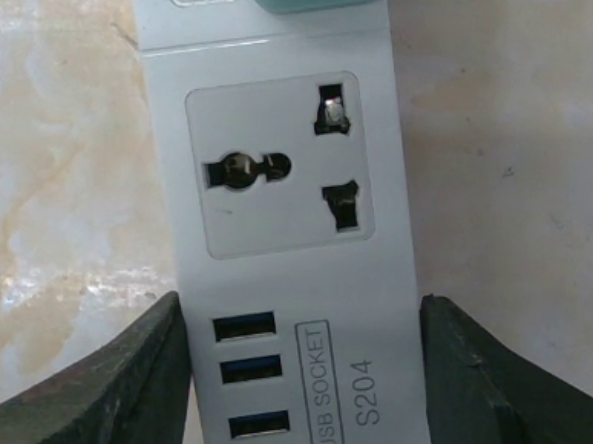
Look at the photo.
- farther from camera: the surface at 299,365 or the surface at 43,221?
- the surface at 43,221
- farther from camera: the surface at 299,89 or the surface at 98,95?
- the surface at 98,95
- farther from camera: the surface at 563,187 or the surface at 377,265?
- the surface at 563,187
